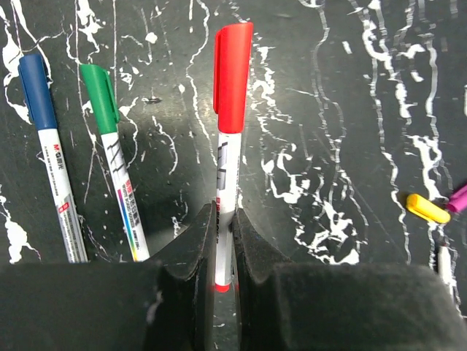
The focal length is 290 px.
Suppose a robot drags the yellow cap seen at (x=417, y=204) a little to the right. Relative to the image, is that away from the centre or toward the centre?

away from the centre

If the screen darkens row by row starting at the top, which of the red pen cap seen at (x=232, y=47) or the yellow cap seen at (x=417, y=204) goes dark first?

the red pen cap

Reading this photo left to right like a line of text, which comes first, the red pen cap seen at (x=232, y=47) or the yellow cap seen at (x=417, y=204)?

the red pen cap

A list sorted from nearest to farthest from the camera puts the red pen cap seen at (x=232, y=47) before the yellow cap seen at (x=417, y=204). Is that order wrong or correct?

correct

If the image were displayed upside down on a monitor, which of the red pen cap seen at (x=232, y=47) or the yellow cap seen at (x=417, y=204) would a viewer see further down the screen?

the red pen cap

